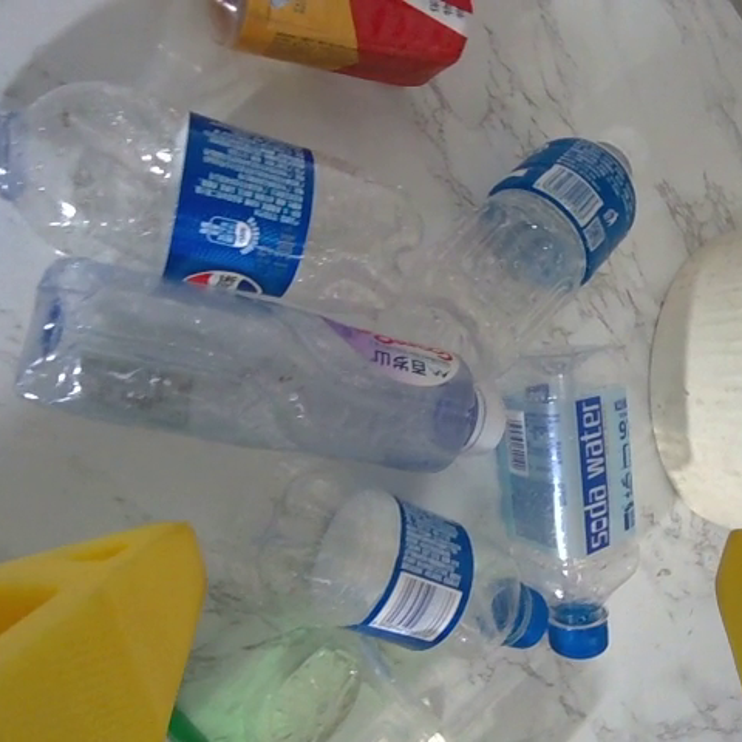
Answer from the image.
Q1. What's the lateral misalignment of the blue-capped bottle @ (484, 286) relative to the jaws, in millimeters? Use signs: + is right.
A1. 11

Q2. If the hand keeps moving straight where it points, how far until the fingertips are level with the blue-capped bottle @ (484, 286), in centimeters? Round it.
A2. 22

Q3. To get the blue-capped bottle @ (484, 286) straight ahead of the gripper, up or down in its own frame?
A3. down

